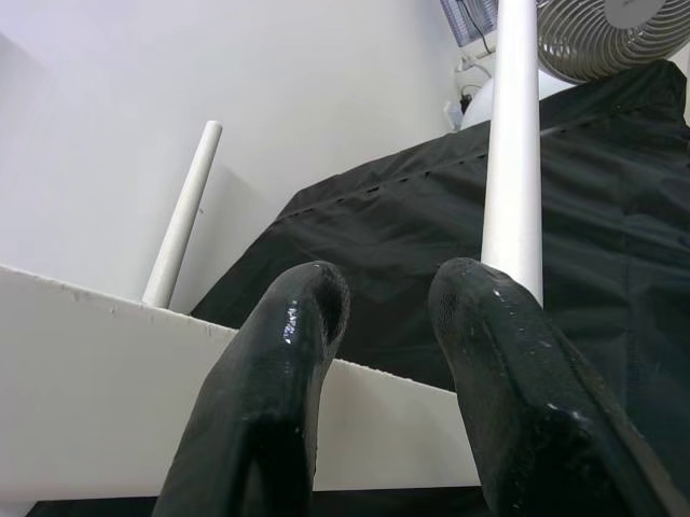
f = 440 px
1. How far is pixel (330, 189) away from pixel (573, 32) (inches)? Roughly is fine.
14 inches
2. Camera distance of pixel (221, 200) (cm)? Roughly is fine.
72 centimeters
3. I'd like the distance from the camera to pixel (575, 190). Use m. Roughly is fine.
0.35 meters
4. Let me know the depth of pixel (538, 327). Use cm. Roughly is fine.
6 centimeters
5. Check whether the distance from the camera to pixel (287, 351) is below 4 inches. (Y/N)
Y
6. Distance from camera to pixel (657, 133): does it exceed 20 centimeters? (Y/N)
Y
